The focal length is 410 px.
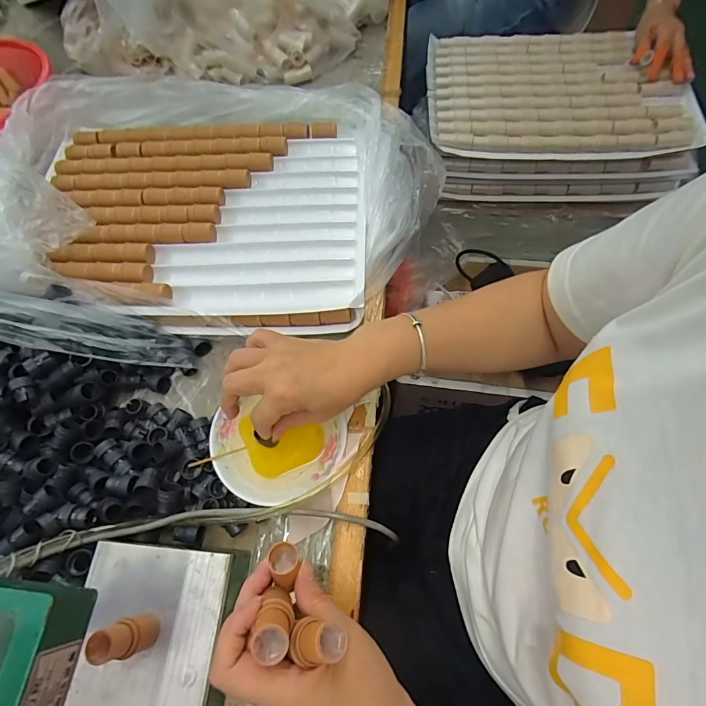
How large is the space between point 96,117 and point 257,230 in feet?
1.11

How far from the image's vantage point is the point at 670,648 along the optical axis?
17.3 centimetres

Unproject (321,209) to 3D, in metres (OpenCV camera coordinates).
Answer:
(-0.040, -0.183, 0.527)

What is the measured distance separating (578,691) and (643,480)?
0.347 feet

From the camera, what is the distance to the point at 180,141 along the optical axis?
57.3 centimetres

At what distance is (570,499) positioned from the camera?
0.767ft

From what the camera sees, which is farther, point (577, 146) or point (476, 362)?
point (577, 146)

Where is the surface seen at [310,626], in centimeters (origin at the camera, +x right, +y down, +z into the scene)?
(-2.6, 17.1, 25.9)

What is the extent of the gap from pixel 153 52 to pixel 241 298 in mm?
500

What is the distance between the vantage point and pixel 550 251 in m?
0.92

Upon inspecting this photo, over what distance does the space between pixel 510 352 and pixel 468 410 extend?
6.21 inches

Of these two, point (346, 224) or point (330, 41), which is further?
point (330, 41)

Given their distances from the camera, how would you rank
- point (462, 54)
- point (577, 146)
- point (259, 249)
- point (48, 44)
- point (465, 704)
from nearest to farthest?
point (465, 704) < point (259, 249) < point (577, 146) < point (462, 54) < point (48, 44)

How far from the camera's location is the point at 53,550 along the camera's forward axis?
0.35 m

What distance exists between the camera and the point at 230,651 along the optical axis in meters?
0.24

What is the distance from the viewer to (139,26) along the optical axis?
607mm

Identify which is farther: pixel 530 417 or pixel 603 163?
pixel 603 163

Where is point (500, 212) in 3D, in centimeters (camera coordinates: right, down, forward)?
(29.1, -27.7, 81.7)

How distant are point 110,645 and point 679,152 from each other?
0.96 meters

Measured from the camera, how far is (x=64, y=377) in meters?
0.42

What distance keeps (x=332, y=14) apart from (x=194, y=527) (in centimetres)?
77.1

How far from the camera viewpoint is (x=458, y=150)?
0.71m

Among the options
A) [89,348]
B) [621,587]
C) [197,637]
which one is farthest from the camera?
[89,348]
